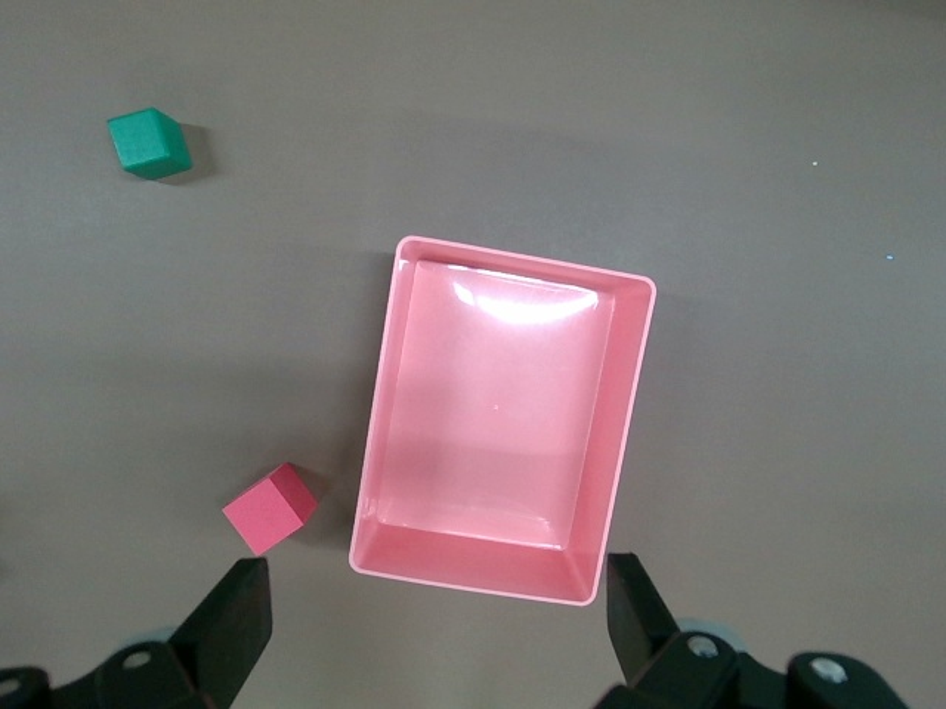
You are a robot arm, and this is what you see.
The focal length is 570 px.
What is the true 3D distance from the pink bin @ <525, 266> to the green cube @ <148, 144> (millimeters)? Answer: My estimate is 385 millimeters.
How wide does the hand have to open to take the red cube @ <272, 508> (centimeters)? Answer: Maybe 8.1 centimeters.
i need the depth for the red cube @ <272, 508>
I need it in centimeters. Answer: Its depth is about 57.2 centimeters.
